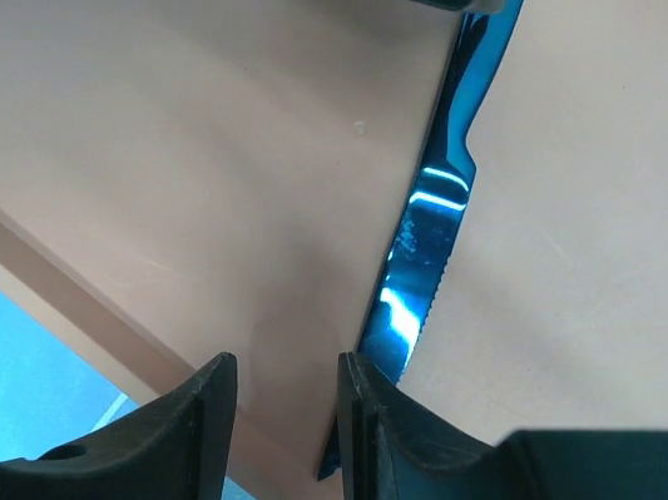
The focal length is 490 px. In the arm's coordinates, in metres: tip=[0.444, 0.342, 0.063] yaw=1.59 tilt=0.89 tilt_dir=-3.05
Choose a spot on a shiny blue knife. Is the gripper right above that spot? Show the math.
Shiny blue knife: at (421, 247)
Where the gripper would land: (293, 354)
Error right in the image ≈ 0.044 m
Error up in the image ≈ 0.037 m
Image right, in the arm's axes = (cos(yaw), sin(yaw)) = (cos(1.59), sin(1.59)) = (-0.019, 1.000)
Image up, in the arm's axes = (-sin(yaw), cos(yaw)) = (-1.000, -0.019)
Move = error right × image right + error up × image up = 0.044 × (-0.019, 1.000) + 0.037 × (-1.000, -0.019) = (-0.038, 0.043) m
Target = tip + move = (0.444, 0.342) + (-0.038, 0.043) = (0.406, 0.385) m
Distance to move = √((-0.038)² + 0.043²) = 0.057 m
Lined up (within 0.02 m)? 0.057 ≥ 0.02, so no
